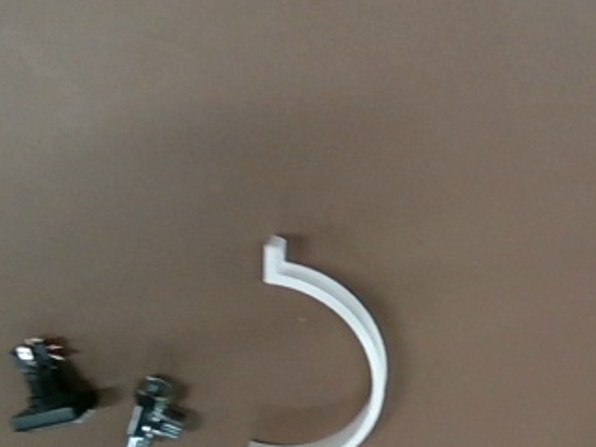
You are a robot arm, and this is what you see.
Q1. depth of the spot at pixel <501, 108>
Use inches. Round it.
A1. The camera is 17in from the spot at pixel <501, 108>.

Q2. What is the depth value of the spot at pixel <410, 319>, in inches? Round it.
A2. Around 19in.

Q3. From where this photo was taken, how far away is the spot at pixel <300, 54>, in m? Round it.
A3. Estimated at 0.45m.

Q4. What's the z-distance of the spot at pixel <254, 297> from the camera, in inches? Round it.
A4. Depth: 20in.

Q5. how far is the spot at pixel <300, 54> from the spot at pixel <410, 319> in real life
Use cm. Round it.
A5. Estimated: 19cm.

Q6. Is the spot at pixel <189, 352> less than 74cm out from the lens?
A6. Yep

